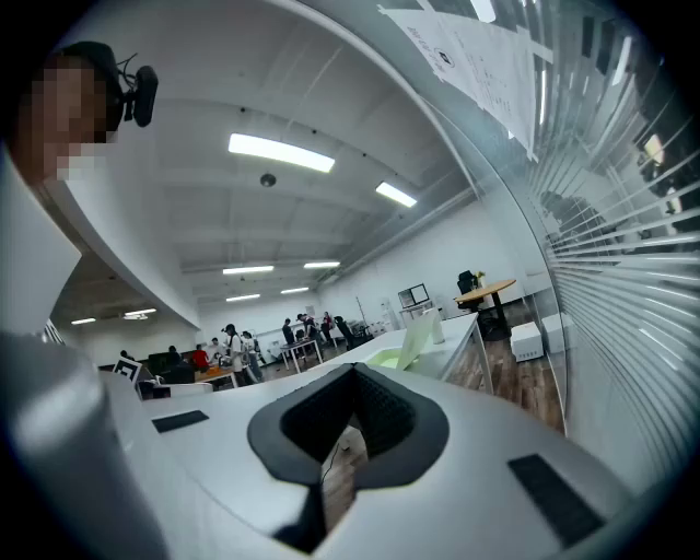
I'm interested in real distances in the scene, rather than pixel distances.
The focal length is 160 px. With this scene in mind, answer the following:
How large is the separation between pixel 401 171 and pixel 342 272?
4213 mm

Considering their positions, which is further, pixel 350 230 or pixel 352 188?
pixel 350 230

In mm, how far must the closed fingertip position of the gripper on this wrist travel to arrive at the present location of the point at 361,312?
6554

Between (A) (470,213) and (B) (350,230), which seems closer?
(A) (470,213)

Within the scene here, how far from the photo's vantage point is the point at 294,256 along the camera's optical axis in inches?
224.27

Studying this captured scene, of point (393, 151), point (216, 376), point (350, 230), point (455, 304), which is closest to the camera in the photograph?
point (216, 376)

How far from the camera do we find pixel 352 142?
233.8 centimetres

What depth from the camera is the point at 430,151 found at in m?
2.86

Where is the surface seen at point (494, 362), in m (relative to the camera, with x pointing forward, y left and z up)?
(1.471, -1.640, -0.936)

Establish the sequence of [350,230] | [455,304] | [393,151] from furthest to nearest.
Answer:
[350,230] > [455,304] > [393,151]

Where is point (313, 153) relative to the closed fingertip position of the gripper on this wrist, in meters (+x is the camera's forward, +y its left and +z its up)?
(1.553, 0.481, 1.594)

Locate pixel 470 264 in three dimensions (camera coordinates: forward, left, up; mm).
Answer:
(3592, -2885, 451)

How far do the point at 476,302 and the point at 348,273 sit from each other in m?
4.94

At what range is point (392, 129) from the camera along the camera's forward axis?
224.0cm

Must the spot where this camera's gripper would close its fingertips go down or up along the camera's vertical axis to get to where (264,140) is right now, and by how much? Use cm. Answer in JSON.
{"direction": "up", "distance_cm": 153.9}

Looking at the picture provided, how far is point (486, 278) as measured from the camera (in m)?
3.32

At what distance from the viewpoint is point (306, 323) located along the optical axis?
4946 mm

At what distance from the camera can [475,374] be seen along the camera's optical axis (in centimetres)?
148.5

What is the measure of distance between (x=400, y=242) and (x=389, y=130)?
10.714 ft

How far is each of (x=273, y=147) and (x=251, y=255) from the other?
4007 mm

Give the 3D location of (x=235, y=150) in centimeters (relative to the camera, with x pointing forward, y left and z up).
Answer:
(123.8, 124.1, 138.5)

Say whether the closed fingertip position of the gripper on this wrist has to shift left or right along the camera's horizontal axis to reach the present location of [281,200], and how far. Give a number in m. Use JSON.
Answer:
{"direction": "left", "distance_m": 1.582}

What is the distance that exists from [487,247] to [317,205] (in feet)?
13.84

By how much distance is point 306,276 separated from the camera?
7.00m

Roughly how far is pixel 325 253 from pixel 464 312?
5.05 meters

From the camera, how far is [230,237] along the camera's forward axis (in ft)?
10.96

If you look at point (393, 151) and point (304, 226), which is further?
point (304, 226)
